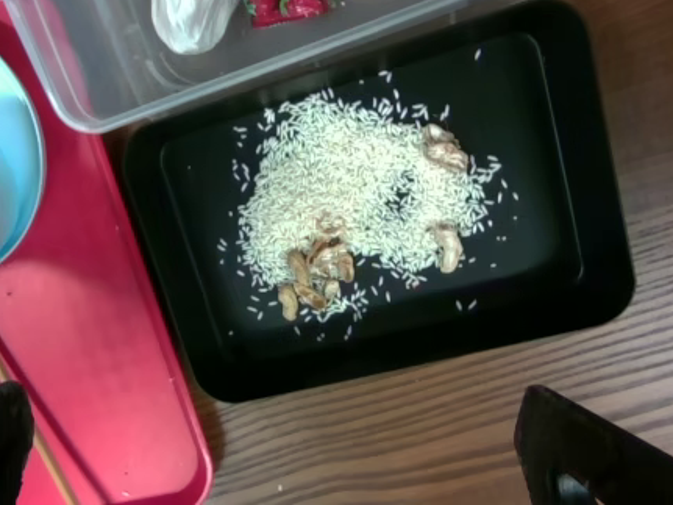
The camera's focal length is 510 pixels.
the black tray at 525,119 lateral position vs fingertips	Right by 153 mm
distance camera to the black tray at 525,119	309 mm
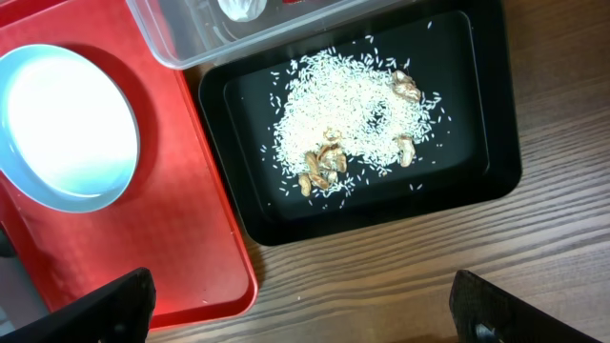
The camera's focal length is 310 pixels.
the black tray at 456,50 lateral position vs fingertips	Right by 144 mm
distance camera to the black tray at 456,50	289 mm
